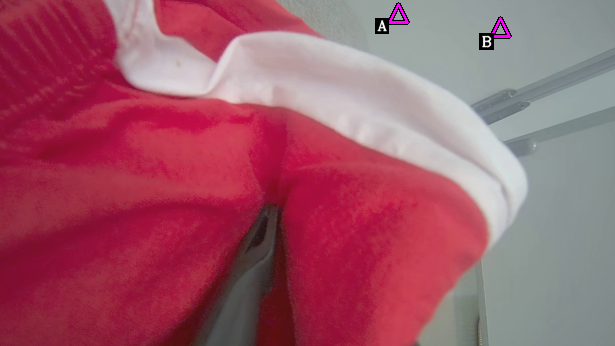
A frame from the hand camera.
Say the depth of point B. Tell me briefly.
About 53.1 cm.
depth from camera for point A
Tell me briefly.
Its depth is about 51.5 cm.
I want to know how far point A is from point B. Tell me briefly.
I'd say 20.5 cm.
